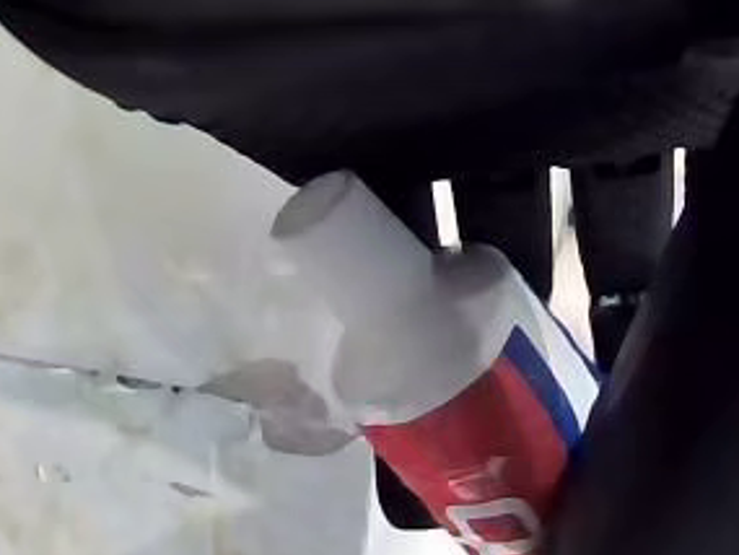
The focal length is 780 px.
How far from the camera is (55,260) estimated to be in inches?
11.62

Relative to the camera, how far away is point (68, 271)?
0.964 feet

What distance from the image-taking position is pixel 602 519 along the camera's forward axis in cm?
6.1

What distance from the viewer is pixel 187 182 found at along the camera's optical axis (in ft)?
0.92

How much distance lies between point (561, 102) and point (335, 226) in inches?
1.00

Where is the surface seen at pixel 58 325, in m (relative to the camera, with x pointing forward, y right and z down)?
(0.295, -0.099, 0.019)

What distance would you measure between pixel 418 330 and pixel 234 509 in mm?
214

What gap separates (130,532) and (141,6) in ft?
0.86

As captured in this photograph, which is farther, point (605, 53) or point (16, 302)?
point (16, 302)

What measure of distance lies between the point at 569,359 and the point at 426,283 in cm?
1.8

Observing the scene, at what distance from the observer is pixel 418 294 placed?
81 mm

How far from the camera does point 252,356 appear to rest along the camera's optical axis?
0.27 m

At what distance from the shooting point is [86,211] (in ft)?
0.95

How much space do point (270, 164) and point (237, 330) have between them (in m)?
0.20

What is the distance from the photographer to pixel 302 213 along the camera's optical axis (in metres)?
0.08

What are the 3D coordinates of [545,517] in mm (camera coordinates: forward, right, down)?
(78, 18, 25)

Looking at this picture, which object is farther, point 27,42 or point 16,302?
point 16,302

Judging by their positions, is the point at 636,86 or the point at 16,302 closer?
the point at 636,86

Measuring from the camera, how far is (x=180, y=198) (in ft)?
0.92

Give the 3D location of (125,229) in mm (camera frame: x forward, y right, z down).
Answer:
(287, -74, -13)

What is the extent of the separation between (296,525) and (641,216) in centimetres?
19.1
